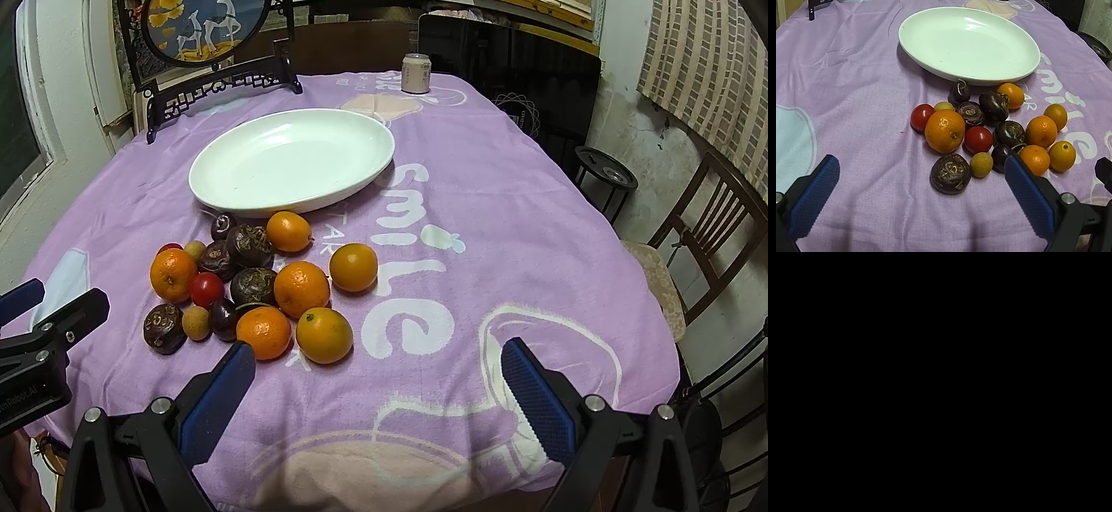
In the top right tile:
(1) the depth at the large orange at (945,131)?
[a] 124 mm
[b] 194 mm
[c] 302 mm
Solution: b
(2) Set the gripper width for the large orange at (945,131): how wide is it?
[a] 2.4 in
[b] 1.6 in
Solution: b
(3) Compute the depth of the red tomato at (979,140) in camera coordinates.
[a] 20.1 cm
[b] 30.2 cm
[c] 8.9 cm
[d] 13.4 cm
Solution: a
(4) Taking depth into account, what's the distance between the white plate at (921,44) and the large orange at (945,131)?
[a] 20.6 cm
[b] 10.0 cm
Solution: a
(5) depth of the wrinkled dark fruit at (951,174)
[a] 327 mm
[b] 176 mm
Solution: b
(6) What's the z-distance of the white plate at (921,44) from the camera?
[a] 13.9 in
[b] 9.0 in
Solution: a
